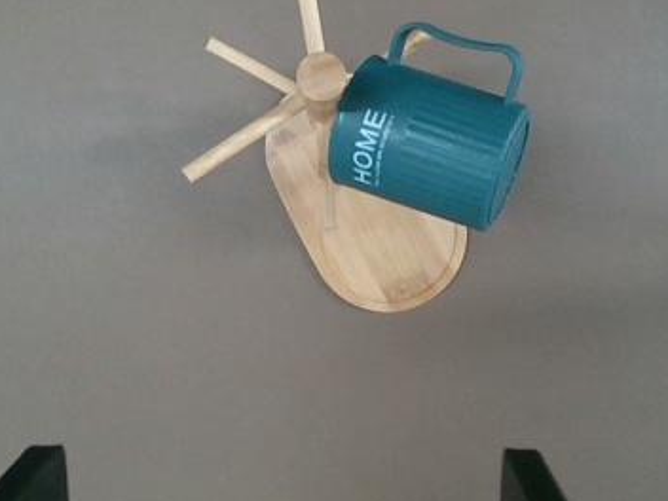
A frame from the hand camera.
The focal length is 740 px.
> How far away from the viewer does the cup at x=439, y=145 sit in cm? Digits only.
39.3
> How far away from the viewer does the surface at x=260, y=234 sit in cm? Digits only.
65.5
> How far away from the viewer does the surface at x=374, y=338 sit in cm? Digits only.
66.7
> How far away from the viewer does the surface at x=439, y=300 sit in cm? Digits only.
66.4
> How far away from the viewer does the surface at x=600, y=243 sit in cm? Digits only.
66.2
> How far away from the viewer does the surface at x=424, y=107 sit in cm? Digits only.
39.6
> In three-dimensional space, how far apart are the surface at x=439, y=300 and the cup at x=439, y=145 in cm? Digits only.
29.2
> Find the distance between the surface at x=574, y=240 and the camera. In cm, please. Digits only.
66.1
